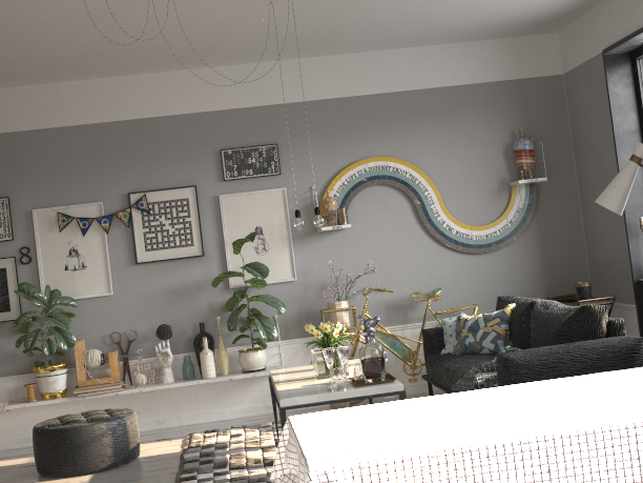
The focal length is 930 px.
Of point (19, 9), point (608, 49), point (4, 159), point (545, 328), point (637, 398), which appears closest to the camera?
point (637, 398)

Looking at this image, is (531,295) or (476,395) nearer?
(476,395)

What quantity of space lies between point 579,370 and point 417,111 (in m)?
3.39

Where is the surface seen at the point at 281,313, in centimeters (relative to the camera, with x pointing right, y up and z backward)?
(-33, -58, -763)

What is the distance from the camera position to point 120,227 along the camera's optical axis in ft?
25.8

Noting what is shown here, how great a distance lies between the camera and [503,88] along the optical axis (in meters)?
8.23

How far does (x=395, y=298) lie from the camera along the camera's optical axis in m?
8.09

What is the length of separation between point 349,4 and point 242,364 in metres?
3.06

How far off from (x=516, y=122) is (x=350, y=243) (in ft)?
6.02

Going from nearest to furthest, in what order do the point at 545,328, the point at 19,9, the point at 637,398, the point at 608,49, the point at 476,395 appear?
the point at 637,398
the point at 476,395
the point at 19,9
the point at 545,328
the point at 608,49

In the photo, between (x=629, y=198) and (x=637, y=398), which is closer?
(x=637, y=398)

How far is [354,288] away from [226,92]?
2026 mm

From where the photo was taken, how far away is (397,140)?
26.7 ft

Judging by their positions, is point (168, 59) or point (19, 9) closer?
point (19, 9)

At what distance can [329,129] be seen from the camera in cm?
807

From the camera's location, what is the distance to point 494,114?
8.21 metres

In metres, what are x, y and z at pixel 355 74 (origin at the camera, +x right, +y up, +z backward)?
(0.30, 1.46, -8.11)

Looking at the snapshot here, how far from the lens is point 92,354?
757 centimetres

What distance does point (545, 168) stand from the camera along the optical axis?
8247mm

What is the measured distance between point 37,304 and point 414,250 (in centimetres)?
318

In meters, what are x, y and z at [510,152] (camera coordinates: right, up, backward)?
(1.67, 0.79, -8.22)

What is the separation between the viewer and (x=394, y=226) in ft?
26.6

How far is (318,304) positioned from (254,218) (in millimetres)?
924
